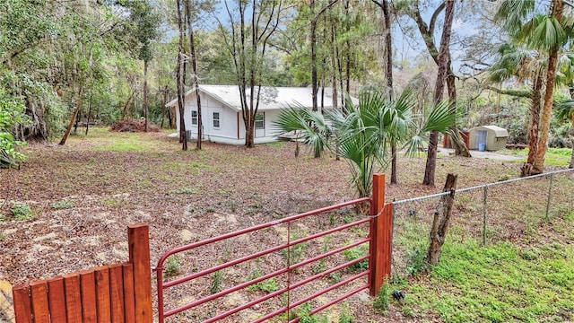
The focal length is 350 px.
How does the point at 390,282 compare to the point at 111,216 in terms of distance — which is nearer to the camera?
the point at 390,282

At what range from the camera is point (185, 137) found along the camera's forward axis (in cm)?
1422

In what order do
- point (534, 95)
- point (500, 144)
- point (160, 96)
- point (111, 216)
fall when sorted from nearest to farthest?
1. point (111, 216)
2. point (534, 95)
3. point (500, 144)
4. point (160, 96)

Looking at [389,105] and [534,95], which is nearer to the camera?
[389,105]

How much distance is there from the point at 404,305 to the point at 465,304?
0.62 meters

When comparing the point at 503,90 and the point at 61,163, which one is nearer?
the point at 61,163

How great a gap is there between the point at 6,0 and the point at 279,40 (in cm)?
1423

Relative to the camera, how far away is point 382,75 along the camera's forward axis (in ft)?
60.6

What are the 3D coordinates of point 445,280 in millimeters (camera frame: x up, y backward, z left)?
(-1319, -3867, -1758)

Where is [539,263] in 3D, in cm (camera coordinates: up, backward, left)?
(-129, -441, -319)

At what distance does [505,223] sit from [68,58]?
384 inches

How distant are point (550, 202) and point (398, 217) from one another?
11.3ft

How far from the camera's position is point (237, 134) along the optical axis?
17047 mm

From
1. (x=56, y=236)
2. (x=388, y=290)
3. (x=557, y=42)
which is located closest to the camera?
(x=388, y=290)

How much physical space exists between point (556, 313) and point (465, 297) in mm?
798

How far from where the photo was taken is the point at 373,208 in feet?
10.8

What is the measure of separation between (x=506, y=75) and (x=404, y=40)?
119 inches

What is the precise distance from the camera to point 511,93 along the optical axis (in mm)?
12281

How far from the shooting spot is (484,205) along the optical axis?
15.3 feet

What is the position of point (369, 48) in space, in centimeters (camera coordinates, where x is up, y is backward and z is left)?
(483, -1495, -352)

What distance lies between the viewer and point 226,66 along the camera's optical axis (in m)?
15.5

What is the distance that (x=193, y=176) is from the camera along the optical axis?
9203 millimetres

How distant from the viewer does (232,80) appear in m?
14.9
